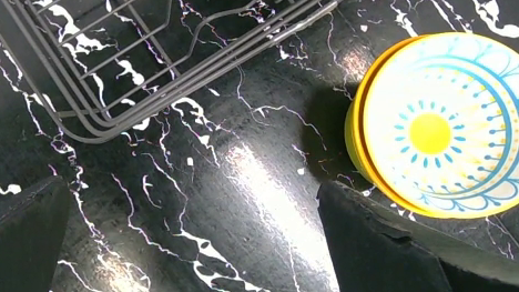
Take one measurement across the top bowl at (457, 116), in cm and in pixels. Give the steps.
True size: about 12.0 cm
Edges: (458, 33), (458, 218)
Size in pixels = 218 - 33 = 185 px
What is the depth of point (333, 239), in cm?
13.8
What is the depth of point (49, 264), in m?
0.129
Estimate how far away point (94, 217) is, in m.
0.332
